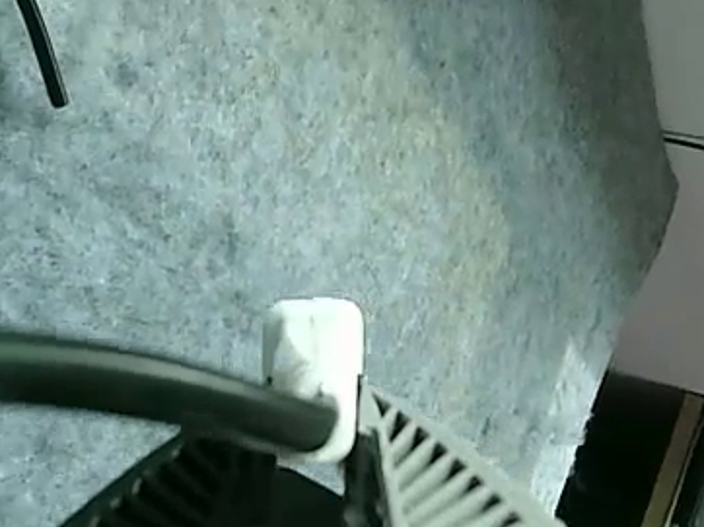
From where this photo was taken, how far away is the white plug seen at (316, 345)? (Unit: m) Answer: about 0.115 meters
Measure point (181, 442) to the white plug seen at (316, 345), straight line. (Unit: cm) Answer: about 2.2 centimeters
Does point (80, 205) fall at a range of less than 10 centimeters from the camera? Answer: no
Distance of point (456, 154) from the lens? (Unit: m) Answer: about 0.394 meters
